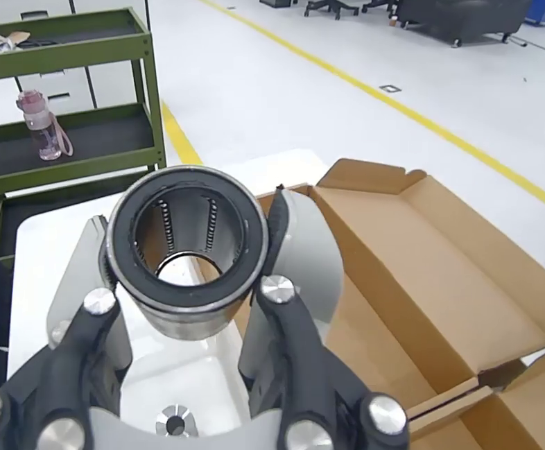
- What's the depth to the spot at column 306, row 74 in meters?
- about 2.40 metres
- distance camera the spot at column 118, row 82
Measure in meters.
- about 1.74 metres
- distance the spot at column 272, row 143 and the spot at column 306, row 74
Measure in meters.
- about 0.94 metres
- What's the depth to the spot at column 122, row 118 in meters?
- about 1.12 metres
